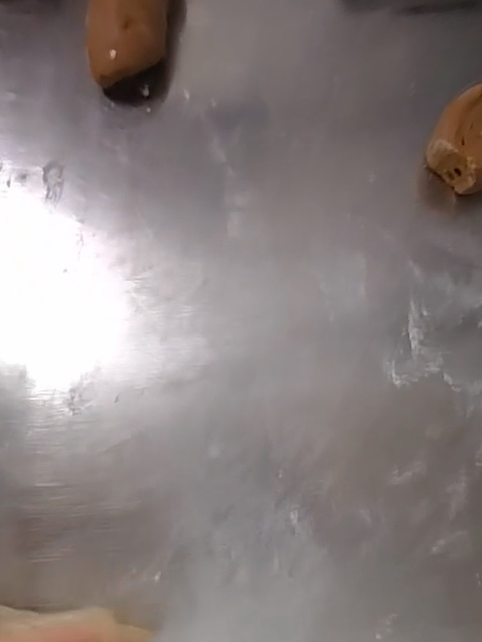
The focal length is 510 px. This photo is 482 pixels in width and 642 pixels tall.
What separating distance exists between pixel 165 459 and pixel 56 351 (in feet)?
0.288

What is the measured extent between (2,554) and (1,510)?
0.84 inches

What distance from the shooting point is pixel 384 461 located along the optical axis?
0.261 m

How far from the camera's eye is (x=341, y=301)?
0.295m

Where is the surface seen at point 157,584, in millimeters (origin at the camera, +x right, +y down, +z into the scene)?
(-41, 130, 249)

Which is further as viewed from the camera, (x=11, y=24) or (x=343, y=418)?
(x=11, y=24)

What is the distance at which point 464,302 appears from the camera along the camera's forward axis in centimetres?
28.8

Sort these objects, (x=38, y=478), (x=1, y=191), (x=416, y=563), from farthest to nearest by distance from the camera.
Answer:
(x=1, y=191), (x=38, y=478), (x=416, y=563)

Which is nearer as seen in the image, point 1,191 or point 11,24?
point 1,191

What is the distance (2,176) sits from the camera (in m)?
0.328

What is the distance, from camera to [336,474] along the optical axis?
262 mm

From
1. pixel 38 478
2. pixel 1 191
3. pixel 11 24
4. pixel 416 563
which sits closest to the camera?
pixel 416 563

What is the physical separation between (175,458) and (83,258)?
0.130 meters

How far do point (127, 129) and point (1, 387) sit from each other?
178mm

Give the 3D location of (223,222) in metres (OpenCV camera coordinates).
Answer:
(-0.010, -0.059, 0.314)

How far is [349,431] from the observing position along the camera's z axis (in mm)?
267

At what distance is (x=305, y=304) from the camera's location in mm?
292

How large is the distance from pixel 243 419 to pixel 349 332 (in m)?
0.076

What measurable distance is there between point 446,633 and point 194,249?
239 mm

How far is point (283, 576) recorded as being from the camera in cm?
24.9

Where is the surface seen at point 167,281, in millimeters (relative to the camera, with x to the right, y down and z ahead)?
(-42, -23, 301)

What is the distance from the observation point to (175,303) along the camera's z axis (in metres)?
0.297

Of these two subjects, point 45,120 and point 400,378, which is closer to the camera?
point 400,378
